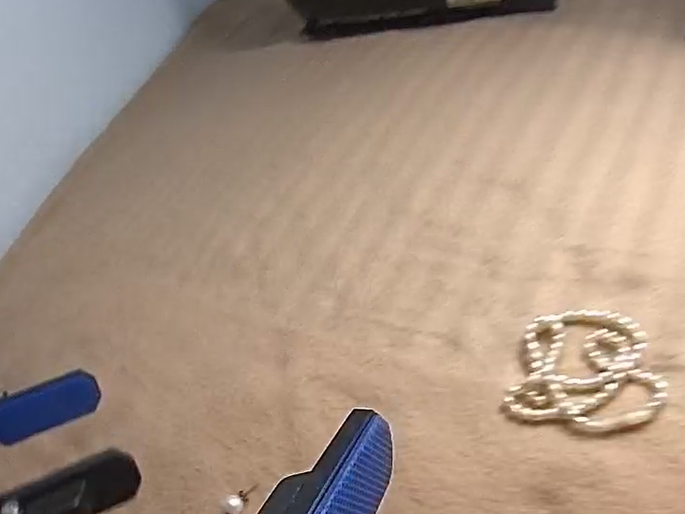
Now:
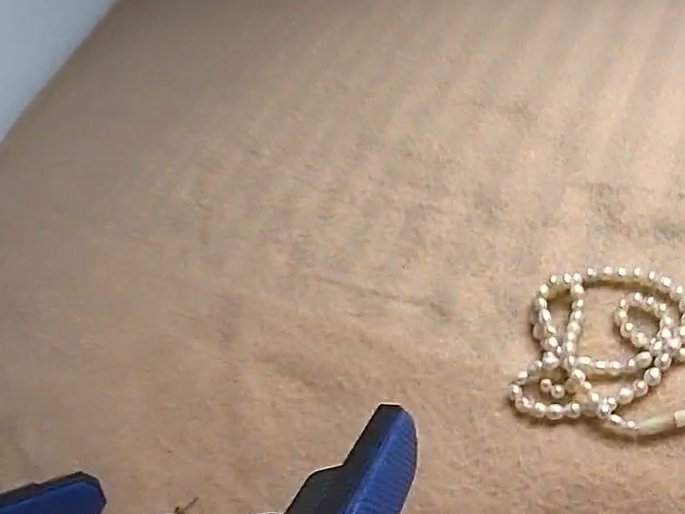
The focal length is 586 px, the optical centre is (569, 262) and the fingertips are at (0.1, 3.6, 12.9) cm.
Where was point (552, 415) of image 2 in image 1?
[535, 417]
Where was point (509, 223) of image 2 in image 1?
[508, 277]
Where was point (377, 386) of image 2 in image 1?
[405, 397]
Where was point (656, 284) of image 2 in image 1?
[617, 322]
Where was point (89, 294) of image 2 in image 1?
[154, 325]
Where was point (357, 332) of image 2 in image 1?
[391, 357]
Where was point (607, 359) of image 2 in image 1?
[578, 377]
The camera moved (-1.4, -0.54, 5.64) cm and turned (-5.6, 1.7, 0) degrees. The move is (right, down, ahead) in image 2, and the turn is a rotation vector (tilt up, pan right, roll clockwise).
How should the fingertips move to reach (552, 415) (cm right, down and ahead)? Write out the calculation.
In image 1: (535, 417)
Lens distortion: small
Corrected for the turn = (535, 417) rotated by (5.6, -1.7, 0) degrees = (518, 357)
Disparity in y = 357 − 415 = -58 px
Pixels from centre = 357 − 262 = 95 px
Depth = (focal length × move down − pixels from centre × move ahead) ÷ disparity = (586 × (-0.54) − 95 × 5.64) ÷ (-58) = (-316.44 − 535.8) ÷ (-58) = -852.24 ÷ (-58) = 14.7 cm
Right of the camera = (x − centre x) × depth ÷ focal length = (552 − 569) × 14.7 ÷ 586 = -0.4 cm
Down from the camera = (y − centre y) × depth ÷ focal length = (415 − 262) × 14.7 ÷ 586 = 3.8 cm
Offset = (right, down, depth) − fingertips = (-0.4, 3.8, 14.7) − (0.1, 3.6, 12.9) = (-0.5, 0.2, 1.8) cm
If I closed now, would that point be between the fingertips? no
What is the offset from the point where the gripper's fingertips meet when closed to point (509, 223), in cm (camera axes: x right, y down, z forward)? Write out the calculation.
In image 1: (508, 277)
Lens distortion: small
Corrected for the turn = (508, 277) rotated by (5.6, -1.7, 0) degrees = (490, 220)
Disparity in x = 490 − 509 = -19 px
Pixels from centre = 490 − 569 = -79 px
Depth = (focal length × move right − pixels from centre × move ahead) ÷ disparity = (586 × (-1.4) − (-79) × 5.64) ÷ (-19) = (-820.4 − (-445.56)) ÷ (-19) = -374.84 ÷ (-19) = 19.7 cm
Right of the camera = (x − centre x) × depth ÷ focal length = (509 − 569) × 19.7 ÷ 586 = -2.0 cm
Down from the camera = (y − centre y) × depth ÷ focal length = (223 − 262) × 19.7 ÷ 586 = -1.3 cm
Offset = (right, down, depth) − fingertips = (-2.0, -1.3, 19.7) − (0.1, 3.6, 12.9) = (-2.1, -4.9, 6.8) cm
If I closed now, would that point be between the fingertips? no
